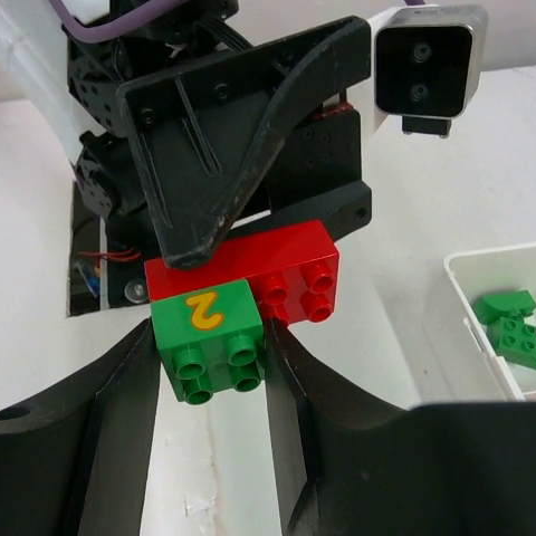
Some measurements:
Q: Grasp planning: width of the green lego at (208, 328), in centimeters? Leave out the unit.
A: 3.1
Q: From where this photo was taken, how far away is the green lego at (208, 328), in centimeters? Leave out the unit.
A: 12.9
